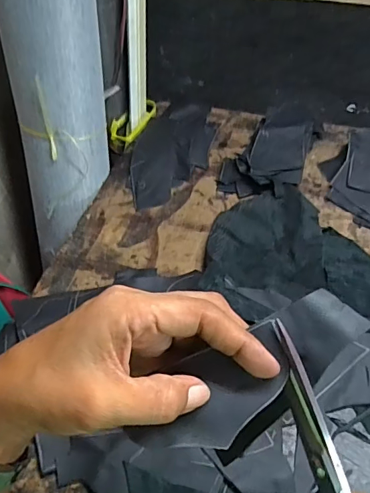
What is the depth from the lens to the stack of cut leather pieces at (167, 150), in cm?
66.2
